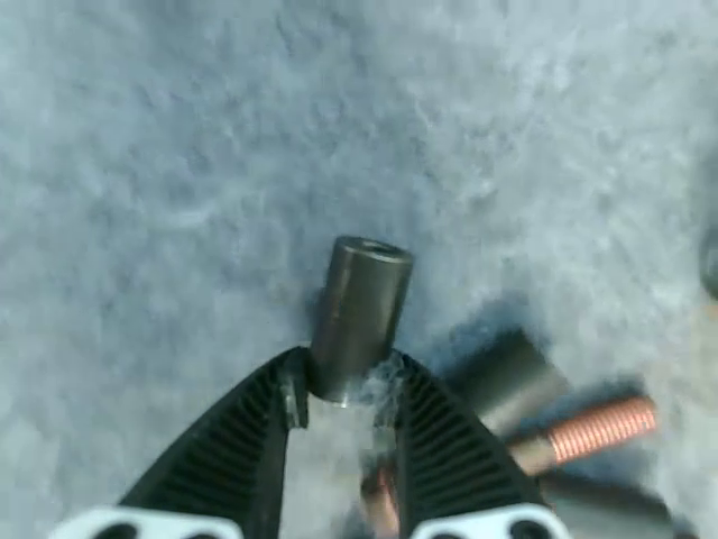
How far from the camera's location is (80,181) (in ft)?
0.386

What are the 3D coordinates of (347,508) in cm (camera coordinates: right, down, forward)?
(-0.7, 6.3, 13.5)

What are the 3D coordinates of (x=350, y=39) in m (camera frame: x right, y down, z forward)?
(-0.005, -0.050, 0.110)

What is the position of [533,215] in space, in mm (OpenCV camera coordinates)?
(38, -13, 118)

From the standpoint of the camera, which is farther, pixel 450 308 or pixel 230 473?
pixel 450 308

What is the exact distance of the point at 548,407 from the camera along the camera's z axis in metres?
0.129

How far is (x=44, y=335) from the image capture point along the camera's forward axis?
12.6 cm

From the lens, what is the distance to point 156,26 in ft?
0.362

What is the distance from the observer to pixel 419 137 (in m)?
0.115

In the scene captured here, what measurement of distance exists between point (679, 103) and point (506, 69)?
3.9 cm

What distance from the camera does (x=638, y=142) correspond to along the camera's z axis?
11.4 cm

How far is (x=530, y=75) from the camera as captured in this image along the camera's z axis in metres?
0.112

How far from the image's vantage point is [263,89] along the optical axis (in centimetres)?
11.3

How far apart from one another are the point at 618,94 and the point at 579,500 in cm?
9.4

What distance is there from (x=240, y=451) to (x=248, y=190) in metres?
0.058

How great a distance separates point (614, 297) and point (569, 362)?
19mm

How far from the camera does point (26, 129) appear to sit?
11.5 cm

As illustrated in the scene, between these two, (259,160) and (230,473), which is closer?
(230,473)

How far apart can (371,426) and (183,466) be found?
0.184 ft

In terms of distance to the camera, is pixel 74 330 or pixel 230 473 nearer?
pixel 230 473

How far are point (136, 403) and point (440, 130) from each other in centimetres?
10.1
